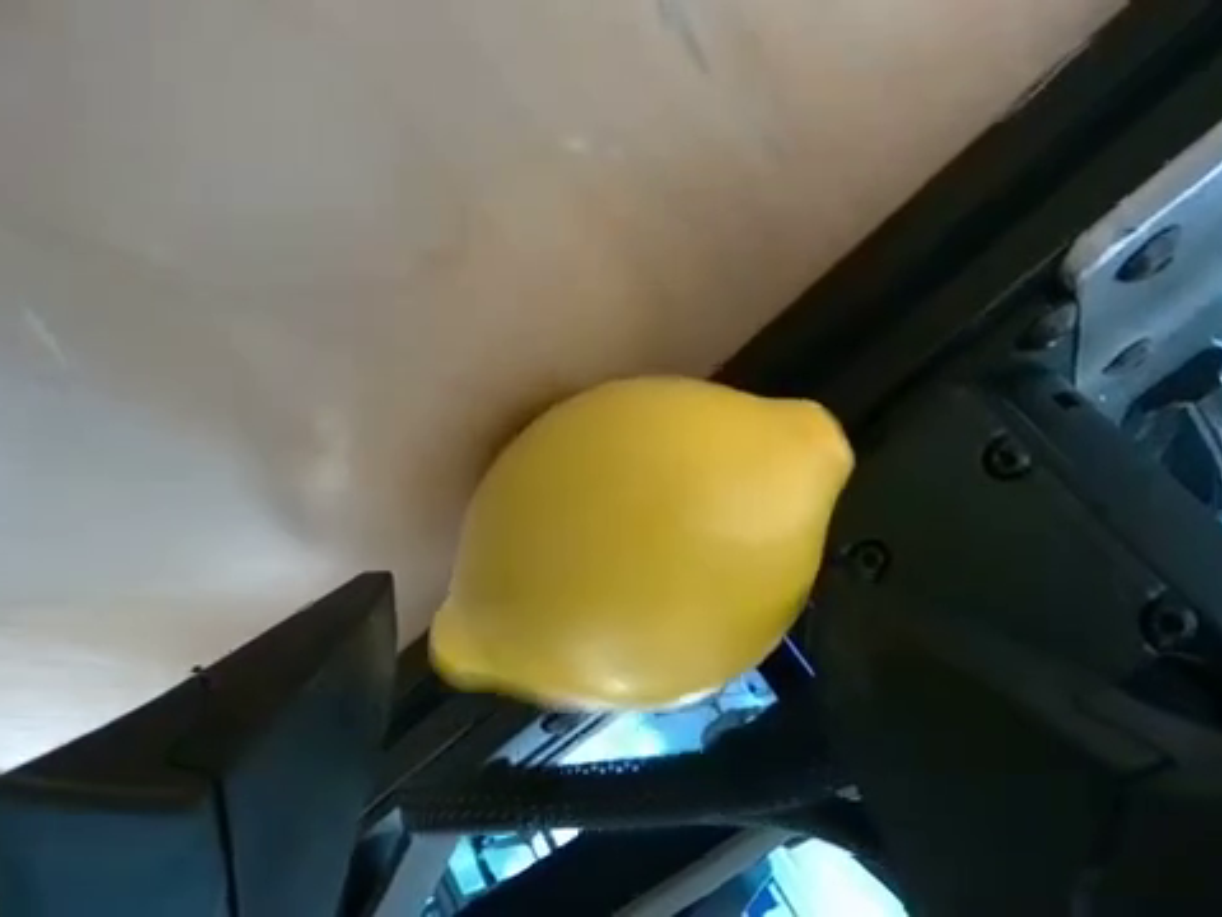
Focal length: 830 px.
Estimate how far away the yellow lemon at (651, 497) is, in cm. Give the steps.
Real span ≈ 4.6 cm
Edge pixels: (607, 710), (677, 378)
Span in the image = √((677 − 607)² + (710 − 378)²) = 339 px
Distance = focal length × real span ÷ span in the image = 830 × 4.6 ÷ 339 = 11.3 cm
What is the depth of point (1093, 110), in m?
0.12
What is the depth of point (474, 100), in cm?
8.5
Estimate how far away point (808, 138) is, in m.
0.12
